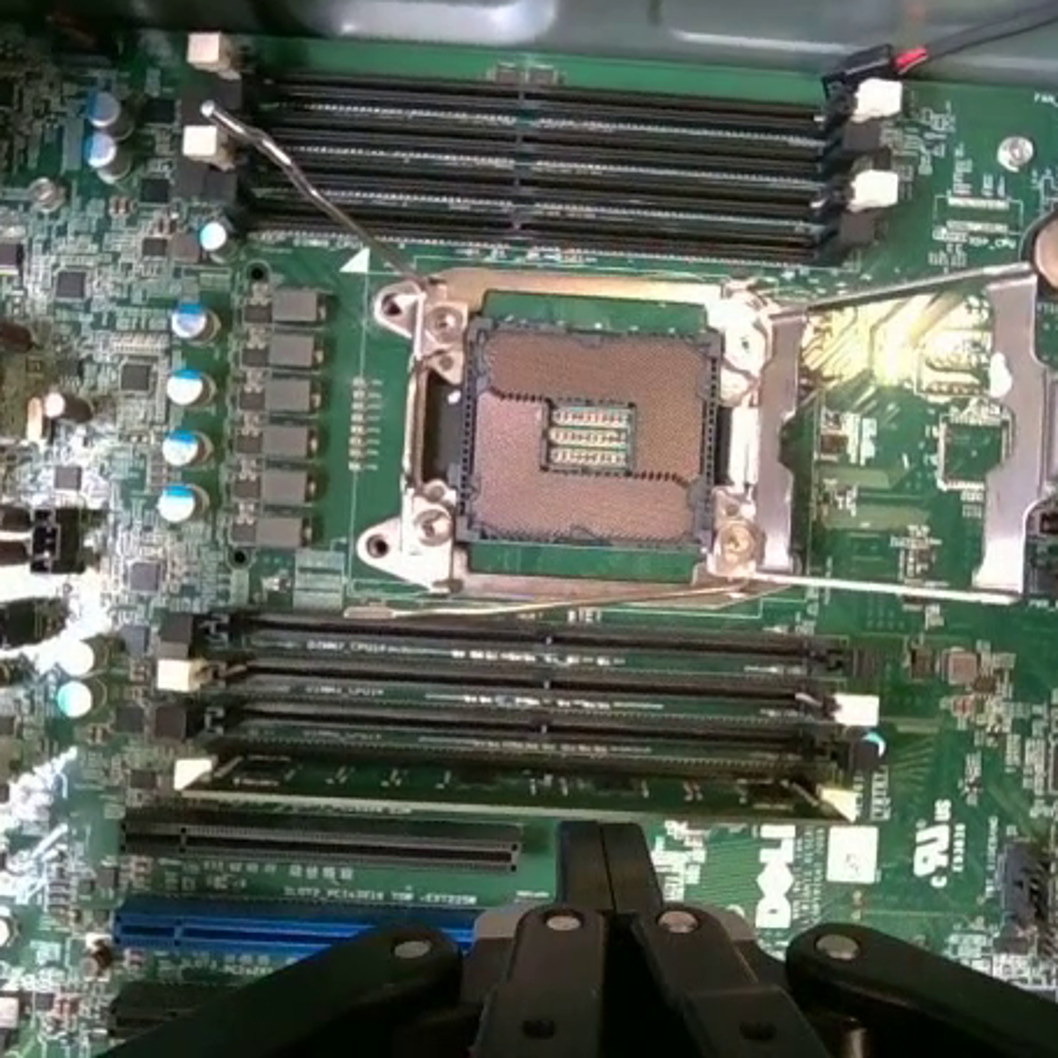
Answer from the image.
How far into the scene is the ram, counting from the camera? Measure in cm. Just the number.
20.1
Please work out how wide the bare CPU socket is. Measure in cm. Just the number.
5.6
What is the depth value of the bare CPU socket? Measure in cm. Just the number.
21.6
